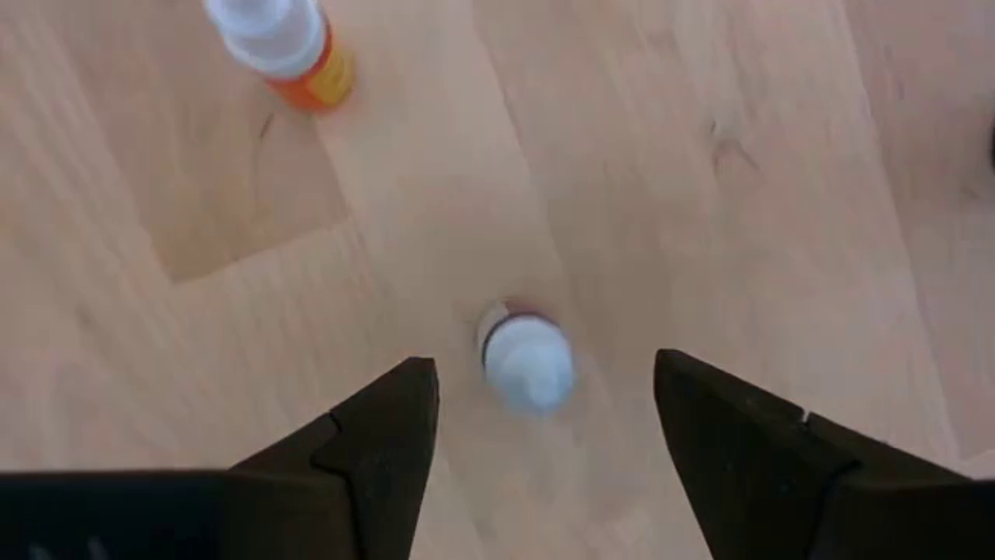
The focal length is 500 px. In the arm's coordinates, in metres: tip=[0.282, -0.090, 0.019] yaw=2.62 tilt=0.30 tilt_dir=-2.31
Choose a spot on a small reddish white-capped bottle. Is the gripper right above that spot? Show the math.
Small reddish white-capped bottle: pixel (526, 361)
Where the gripper would land: (548, 367)
Error right in the image ≈ -0.007 m
Error up in the image ≈ 0.004 m
Image right, in the arm's axes = (cos(yaw), sin(yaw)) = (cos(2.62), sin(2.62)) = (-0.867, 0.498)
Image up, in the arm's axes = (-sin(yaw), cos(yaw)) = (-0.498, -0.867)
Move = error right * image right + error up * image up = -0.007 * (-0.867, 0.498) + 0.004 * (-0.498, -0.867) = (0.004, -0.007) m
Target = tip + move = (0.282, -0.090) + (0.004, -0.007) = (0.286, -0.097) m
Length of the move = sqrt(0.004^2 + (-0.007)^2) = 0.008 m
Lined up (within 0.02 m)? 0.008 < 0.02, so yes
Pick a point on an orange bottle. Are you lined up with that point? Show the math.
Orange bottle: pixel (282, 52)
Where the gripper would land: (548, 367)
Error right in the image ≈ -0.050 m
Error up in the image ≈ 0.060 m
Image right, in the arm's axes = (cos(yaw), sin(yaw)) = (cos(2.62), sin(2.62)) = (-0.867, 0.498)
Image up, in the arm's axes = (-sin(yaw), cos(yaw)) = (-0.498, -0.867)
Move = error right * image right + error up * image up = -0.050 * (-0.867, 0.498) + 0.060 * (-0.498, -0.867) = (0.013, -0.077) m
Target = tip + move = (0.282, -0.090) + (0.013, -0.077) = (0.295, -0.167) m
Length of the move = sqrt(0.013^2 + (-0.077)^2) = 0.078 m
Lined up (within 0.02 m)? 0.078 >= 0.02, so no
